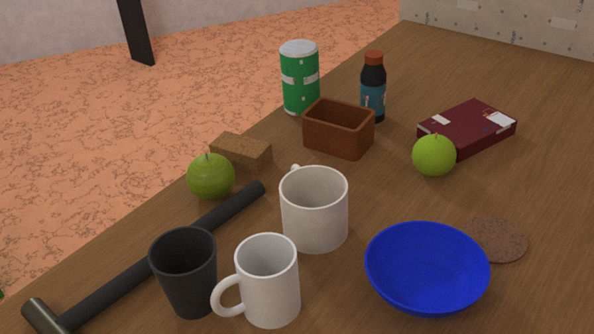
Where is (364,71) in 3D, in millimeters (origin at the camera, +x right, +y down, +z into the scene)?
(111, -155, 905)

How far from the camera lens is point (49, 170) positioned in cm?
247.3

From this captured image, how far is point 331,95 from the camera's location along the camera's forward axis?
3.404ft

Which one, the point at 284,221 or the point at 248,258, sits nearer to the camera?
the point at 248,258

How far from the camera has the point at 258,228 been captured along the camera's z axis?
76.5cm

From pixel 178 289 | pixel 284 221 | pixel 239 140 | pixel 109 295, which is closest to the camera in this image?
pixel 178 289

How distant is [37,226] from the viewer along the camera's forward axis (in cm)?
218.3

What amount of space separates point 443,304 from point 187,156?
1.98 metres

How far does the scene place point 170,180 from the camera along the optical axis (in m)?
2.37

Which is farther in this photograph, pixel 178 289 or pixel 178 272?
pixel 178 272

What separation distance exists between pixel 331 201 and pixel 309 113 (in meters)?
0.19

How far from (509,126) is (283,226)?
41.1 centimetres

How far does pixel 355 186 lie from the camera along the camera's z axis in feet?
2.70

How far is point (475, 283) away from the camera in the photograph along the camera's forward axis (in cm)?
63.7

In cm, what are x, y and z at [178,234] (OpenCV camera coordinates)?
(-13.8, 7.8, 64.6)

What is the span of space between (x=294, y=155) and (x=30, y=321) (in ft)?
1.45

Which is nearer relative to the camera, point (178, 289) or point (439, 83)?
point (178, 289)

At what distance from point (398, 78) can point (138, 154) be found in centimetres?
172.7

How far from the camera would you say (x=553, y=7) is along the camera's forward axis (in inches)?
42.17

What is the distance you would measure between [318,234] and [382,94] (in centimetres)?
32.4

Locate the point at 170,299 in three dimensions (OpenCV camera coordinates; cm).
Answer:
(-14.4, 15.0, 62.9)

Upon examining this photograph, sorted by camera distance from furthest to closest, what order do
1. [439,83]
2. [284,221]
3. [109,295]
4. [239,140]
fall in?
[439,83] → [239,140] → [284,221] → [109,295]

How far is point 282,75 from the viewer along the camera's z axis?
0.95 meters
